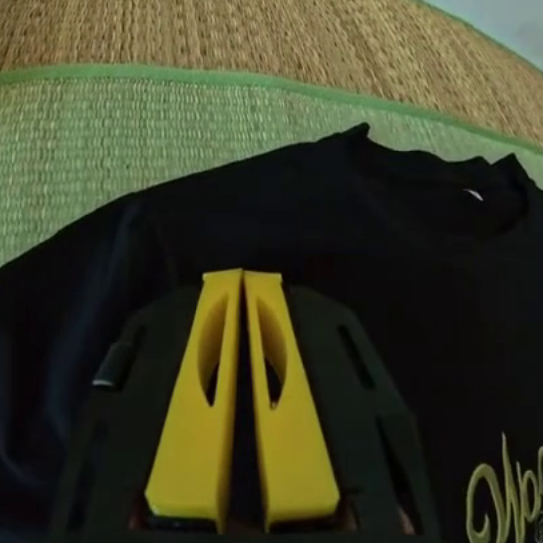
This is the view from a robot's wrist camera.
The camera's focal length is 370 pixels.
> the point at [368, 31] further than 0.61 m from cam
No
